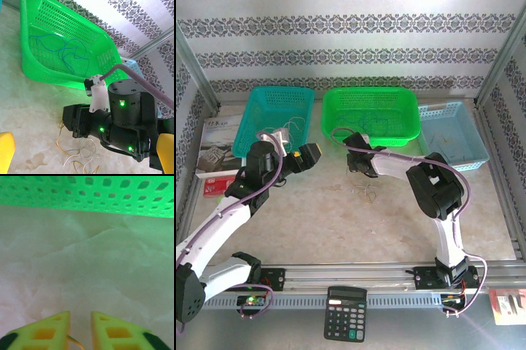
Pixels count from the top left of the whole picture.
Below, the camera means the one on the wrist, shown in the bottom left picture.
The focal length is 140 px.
### How far is the pale marbled table at column 73, row 266 away from pixel column 18, row 251?
4.6 cm

### Depth estimate for the pale marbled table at column 73, row 266, please.
11.1 cm

### Does pixel column 8, row 192 fall at a range of less than 20 cm from the camera? Reply YES or NO.
YES

